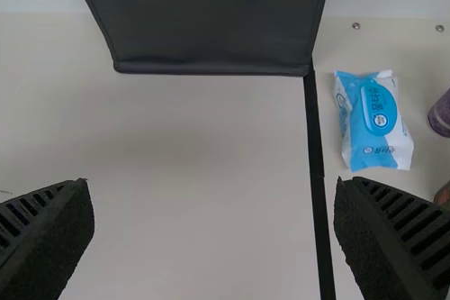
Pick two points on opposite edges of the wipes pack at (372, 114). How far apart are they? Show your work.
Real size ≈ 13.0 cm
Edges: (367, 74), (379, 166)
Size in pixels = √((379 − 367)² + (166 − 74)²) = 93 px
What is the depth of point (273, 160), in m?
0.482
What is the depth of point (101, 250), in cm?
42.8
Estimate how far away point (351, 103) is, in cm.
46.6
